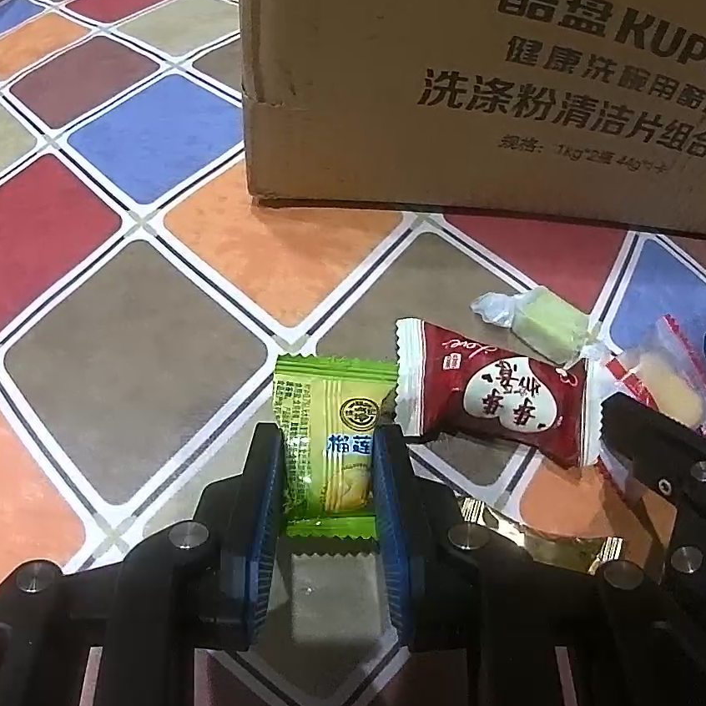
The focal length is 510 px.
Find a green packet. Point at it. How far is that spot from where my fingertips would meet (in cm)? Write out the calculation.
Where the fingertips would meet: at (325, 443), depth ≈ 13.1 cm
Green packet: at (325, 399), depth ≈ 12.1 cm
Forward = object depth − fingertip depth = 12.1 − 13.1 = -1.0 cm
Right of the fingertips ≈ 0.0 cm
Down from the fingertips ≈ -1.3 cm
Total distance = √(forward² + right² + down²) = √((-1.0)² + 0.0² + (-1.3)²) = 1.6 cm
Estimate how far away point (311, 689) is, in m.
0.104
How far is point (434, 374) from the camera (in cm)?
13.6
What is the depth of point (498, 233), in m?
0.187
